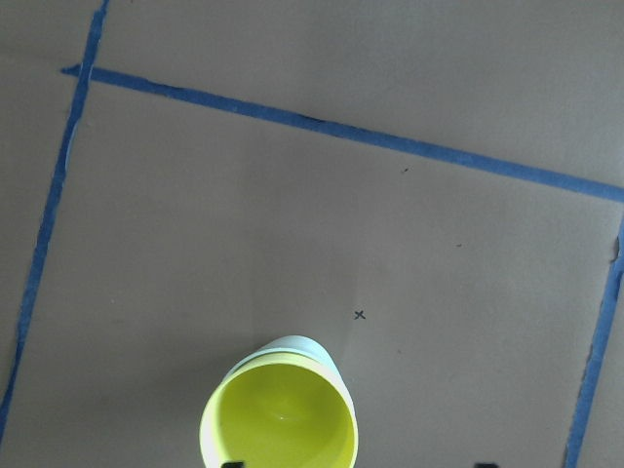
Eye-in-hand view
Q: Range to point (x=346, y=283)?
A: 31.9 centimetres.
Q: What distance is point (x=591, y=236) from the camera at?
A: 31.2 centimetres.
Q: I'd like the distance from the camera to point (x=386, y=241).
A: 31.8 centimetres.
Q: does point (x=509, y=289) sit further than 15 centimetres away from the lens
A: Yes.
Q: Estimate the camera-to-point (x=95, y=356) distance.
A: 32.6 centimetres.
